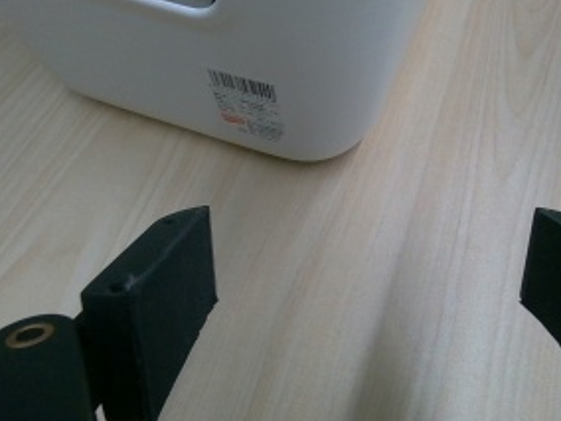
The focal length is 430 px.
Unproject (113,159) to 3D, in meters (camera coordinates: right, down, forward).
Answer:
(-0.080, -0.025, 0.216)

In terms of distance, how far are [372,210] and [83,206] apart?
0.132 meters

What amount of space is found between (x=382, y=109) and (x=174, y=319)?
169 millimetres

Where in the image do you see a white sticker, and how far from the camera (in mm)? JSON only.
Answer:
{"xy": [245, 105], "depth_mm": 174}

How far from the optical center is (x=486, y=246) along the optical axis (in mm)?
181

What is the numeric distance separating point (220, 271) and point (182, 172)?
53mm

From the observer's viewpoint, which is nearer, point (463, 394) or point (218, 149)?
point (463, 394)

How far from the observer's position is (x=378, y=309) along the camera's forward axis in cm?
17.4

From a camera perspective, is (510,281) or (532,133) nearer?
(510,281)

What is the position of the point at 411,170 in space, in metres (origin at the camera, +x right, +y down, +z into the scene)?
(0.063, -0.019, 0.200)

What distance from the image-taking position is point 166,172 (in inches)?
8.28

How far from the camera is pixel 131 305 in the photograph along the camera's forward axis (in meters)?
0.067

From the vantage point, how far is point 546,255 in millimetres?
86

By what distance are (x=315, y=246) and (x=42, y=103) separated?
0.161 m

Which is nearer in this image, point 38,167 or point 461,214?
point 461,214

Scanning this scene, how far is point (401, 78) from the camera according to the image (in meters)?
0.223

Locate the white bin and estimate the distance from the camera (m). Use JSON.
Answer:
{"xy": [328, 56], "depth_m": 0.142}

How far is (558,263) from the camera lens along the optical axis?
0.082m

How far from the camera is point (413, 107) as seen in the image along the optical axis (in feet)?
0.703
